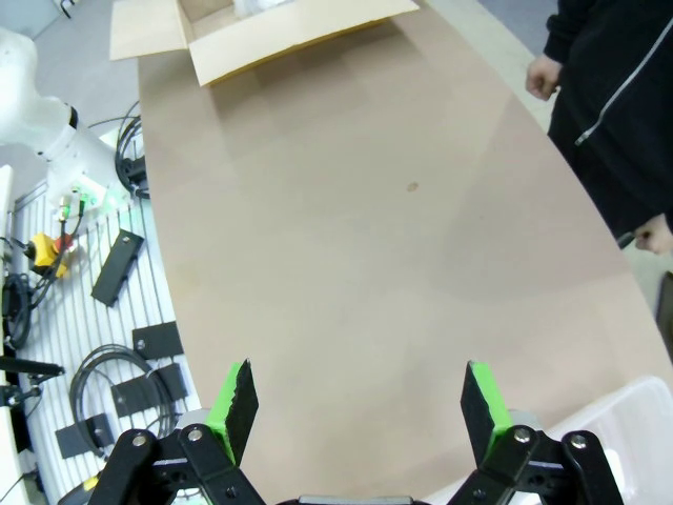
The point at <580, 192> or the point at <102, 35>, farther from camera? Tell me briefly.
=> The point at <102, 35> is deeper.
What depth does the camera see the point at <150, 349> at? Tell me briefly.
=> Roughly 59.1 cm from the viewpoint.
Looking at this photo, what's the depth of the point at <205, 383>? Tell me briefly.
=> 43.8 cm from the camera.
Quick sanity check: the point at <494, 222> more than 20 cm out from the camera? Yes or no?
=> Yes
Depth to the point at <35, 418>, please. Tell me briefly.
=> I'd estimate 58.0 cm.
